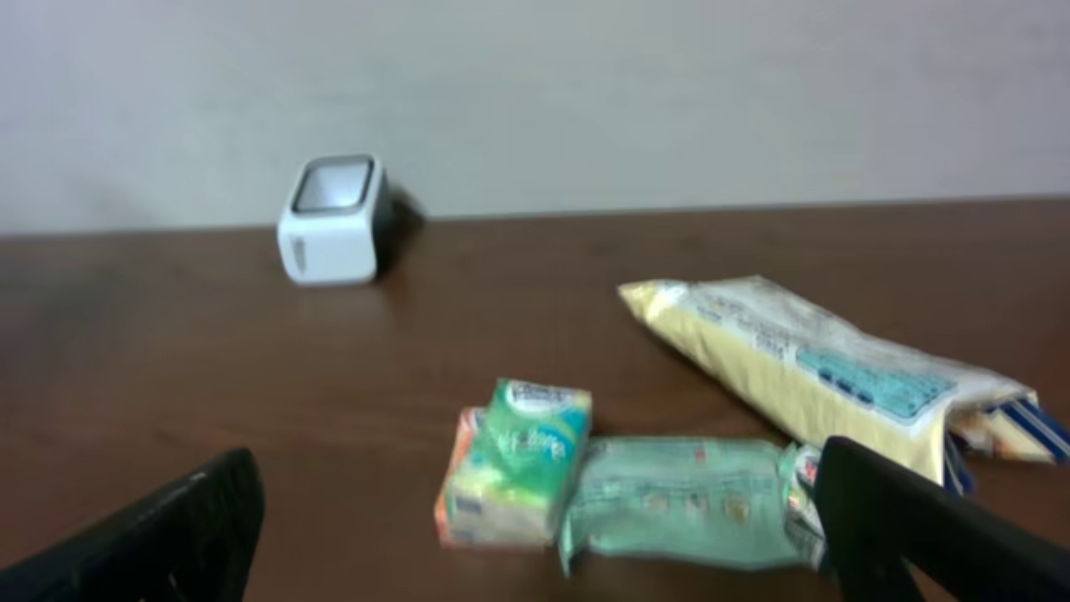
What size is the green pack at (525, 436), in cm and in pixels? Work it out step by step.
Real span ≈ 7.4 cm
Opposite edges: (494, 530), (543, 386)
Span in pixels = √((543 − 494)² + (530 − 386)²) = 152 px
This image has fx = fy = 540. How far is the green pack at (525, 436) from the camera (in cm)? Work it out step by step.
Depth = focal length × real span / span in pixels = 540 × 7.4 / 152 = 26.3 cm
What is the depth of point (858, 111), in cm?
54.2
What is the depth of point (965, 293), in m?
0.423
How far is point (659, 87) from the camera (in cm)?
54.1
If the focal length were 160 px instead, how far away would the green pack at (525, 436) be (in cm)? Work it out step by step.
Depth = focal length × real span / span in pixels = 160 × 7.4 / 152 = 7.8 cm
